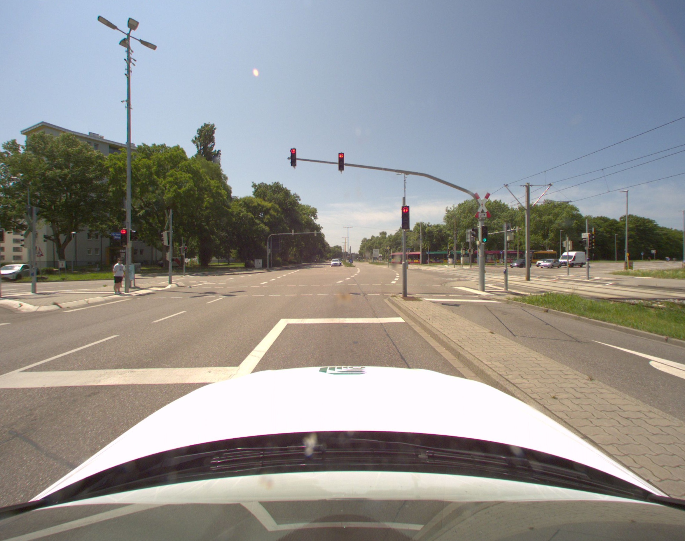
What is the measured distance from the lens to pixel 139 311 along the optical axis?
880 centimetres

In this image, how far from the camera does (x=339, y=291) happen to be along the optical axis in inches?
518

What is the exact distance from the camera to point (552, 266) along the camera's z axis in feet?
148

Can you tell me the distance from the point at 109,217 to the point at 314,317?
2025 inches

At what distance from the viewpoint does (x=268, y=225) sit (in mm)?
43687

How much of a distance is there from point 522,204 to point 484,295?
1284cm

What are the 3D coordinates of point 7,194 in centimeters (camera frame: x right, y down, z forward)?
(-3729, -829, 3056)

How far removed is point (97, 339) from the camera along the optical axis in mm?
5647

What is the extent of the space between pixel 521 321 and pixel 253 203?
141 ft

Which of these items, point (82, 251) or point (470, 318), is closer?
point (470, 318)

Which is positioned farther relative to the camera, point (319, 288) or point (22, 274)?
point (22, 274)

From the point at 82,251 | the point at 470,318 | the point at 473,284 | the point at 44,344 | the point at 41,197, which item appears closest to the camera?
the point at 44,344

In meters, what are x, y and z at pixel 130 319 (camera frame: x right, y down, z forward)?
(-5.69, 1.30, 7.55)

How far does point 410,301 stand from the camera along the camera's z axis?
893 cm

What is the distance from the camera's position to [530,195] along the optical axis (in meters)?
21.1

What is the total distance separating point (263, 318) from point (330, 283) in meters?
9.66

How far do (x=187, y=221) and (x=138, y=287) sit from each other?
31.9 meters

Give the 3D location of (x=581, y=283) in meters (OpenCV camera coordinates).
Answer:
(15.49, 0.80, 18.67)

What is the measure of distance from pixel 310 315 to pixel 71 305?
9.21 metres

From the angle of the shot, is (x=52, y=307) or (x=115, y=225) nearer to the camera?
(x=52, y=307)

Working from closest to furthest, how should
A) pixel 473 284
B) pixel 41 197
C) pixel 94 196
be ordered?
1. pixel 473 284
2. pixel 41 197
3. pixel 94 196

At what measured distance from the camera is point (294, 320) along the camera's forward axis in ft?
23.2

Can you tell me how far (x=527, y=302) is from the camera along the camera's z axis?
31.6ft
